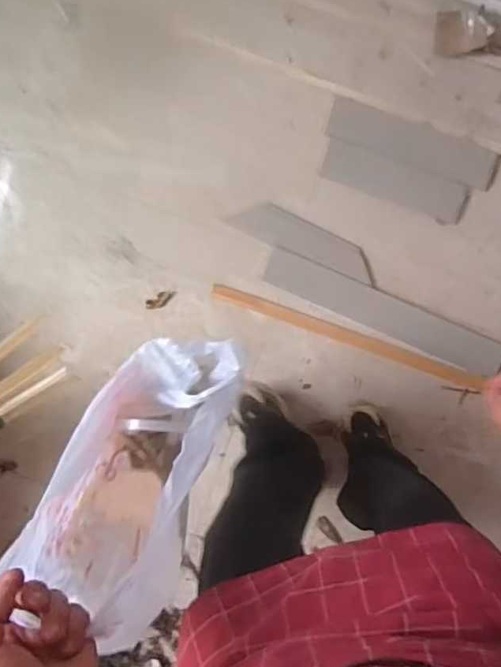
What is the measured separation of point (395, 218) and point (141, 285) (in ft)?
1.681

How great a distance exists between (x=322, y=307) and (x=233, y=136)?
361 mm

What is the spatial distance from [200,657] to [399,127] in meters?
0.945

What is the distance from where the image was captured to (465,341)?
108.4cm

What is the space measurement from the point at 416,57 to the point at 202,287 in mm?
581

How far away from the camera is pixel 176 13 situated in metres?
1.108

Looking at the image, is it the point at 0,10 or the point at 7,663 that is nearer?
the point at 7,663

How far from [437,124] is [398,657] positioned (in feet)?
3.178

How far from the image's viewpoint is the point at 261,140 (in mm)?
1111

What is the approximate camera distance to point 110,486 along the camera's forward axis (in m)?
0.895

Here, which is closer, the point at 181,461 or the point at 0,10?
the point at 181,461

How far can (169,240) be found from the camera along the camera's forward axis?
1152 mm

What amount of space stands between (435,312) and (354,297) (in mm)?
162

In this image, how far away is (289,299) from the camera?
3.715ft

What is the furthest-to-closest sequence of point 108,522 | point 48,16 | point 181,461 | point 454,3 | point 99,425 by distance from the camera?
point 48,16
point 454,3
point 108,522
point 99,425
point 181,461

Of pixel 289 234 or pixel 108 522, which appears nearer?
pixel 108 522

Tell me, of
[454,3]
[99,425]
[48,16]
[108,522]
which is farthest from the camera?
[48,16]

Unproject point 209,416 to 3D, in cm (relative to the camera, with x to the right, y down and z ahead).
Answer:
(-4.7, 10.1, 70.0)

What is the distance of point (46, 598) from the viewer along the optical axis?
0.426 metres

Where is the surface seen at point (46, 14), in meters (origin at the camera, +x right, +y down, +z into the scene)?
(-0.373, -0.591, 1.145)

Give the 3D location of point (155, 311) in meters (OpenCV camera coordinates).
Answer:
(-0.180, -0.042, 1.164)

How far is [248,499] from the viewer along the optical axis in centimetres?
76.2

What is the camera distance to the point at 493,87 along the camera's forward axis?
105.6 cm
